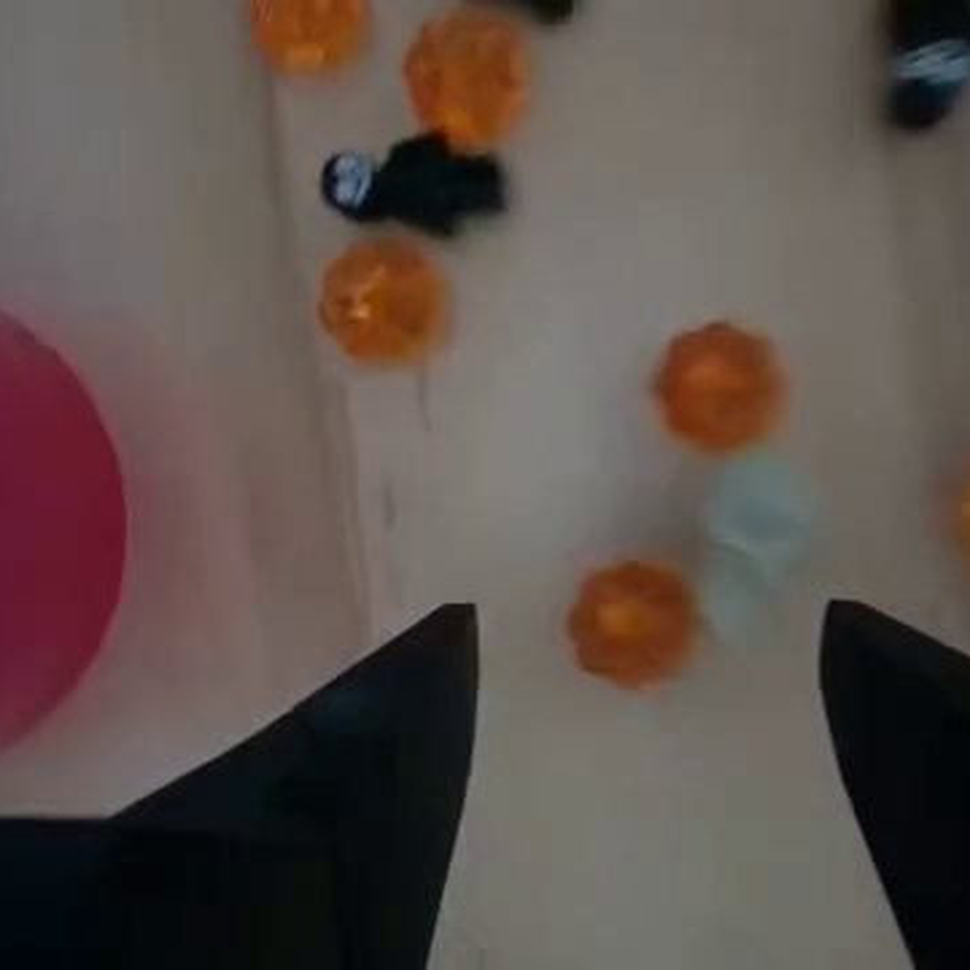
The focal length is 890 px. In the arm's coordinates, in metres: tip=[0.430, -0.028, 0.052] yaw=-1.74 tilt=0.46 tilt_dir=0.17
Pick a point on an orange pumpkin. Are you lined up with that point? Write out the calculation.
Orange pumpkin: pixel (631, 618)
Where the gripper would land: (667, 612)
Error right in the picture ≈ -0.007 m
Error up in the picture ≈ -0.001 m
Picture right, in the arm's axes = (cos(yaw), sin(yaw)) = (cos(-1.74), sin(-1.74)) = (-0.168, -0.986)
Picture up, in the arm's axes = (-sin(yaw), cos(yaw)) = (0.986, -0.168)
Move = error right × picture right + error up × picture up = -0.007 × (-0.168, -0.986) + (-0.001) × (0.986, -0.168) = (0.000, 0.007) m
New position = tip + move = (0.430, -0.028) + (0.000, 0.007) = (0.430, -0.021) m
Length of the move = √(0.000² + 0.007²) = 0.007 m
Lined up (within 0.02 m)? 0.007 < 0.02, so yes
